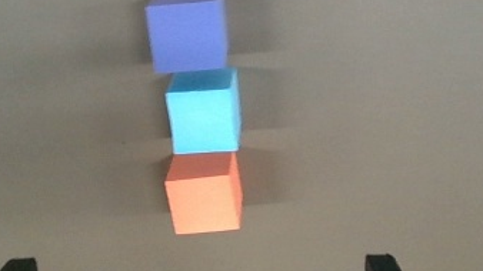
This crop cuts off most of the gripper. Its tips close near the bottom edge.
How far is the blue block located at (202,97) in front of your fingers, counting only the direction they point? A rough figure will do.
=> 330 millimetres
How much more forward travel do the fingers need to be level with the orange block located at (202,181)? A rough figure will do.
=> 347 millimetres
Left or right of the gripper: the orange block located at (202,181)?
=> Left
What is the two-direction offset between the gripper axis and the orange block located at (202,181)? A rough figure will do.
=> 21 millimetres left, then 92 millimetres down
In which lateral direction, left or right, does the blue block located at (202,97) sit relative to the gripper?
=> Left
